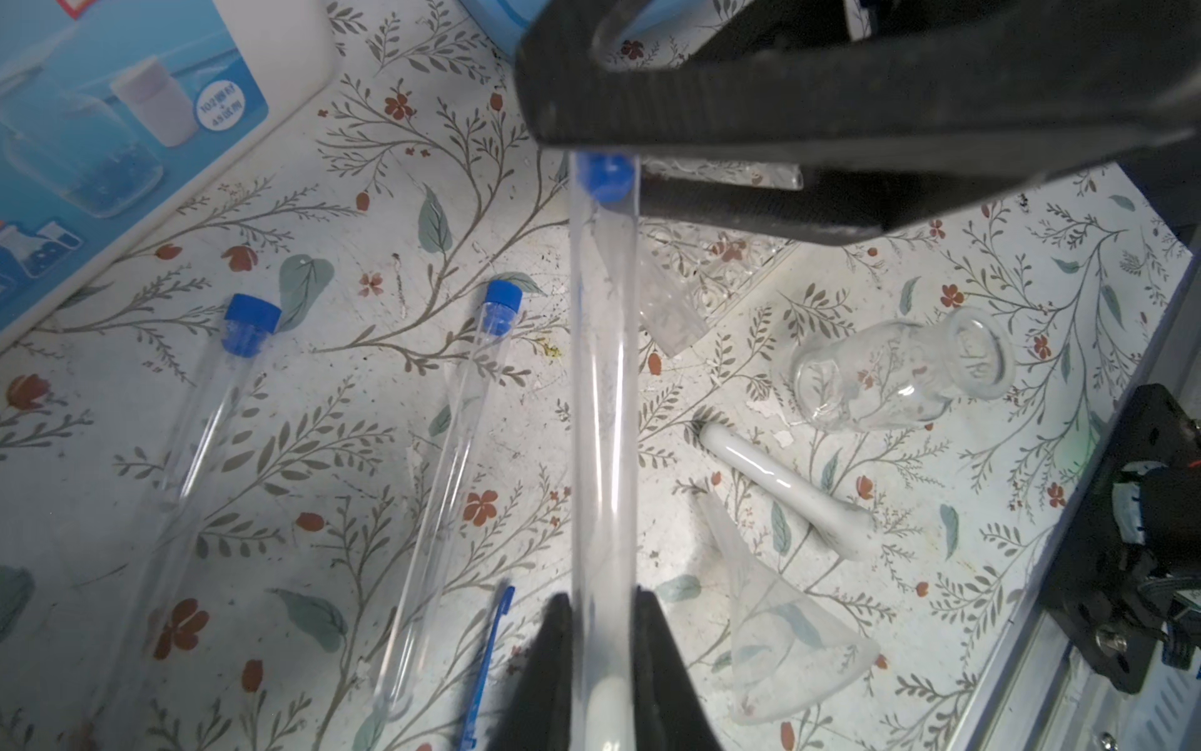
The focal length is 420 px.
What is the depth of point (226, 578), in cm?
15.1
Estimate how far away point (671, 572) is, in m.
0.192
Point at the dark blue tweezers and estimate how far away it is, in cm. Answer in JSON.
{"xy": [486, 656], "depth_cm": 16.2}
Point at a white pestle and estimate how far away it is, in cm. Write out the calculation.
Position in the image: (779, 484)
Edges: (699, 441), (875, 545)
Apparent size = sqrt((875 - 699)^2 + (545 - 441)^2) = 204 px
Physical size ≈ 9.1 cm
Distance from the camera = focal length * physical size / apparent size = 420 * 9.1 / 204 = 18.7 cm
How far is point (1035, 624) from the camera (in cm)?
23.9
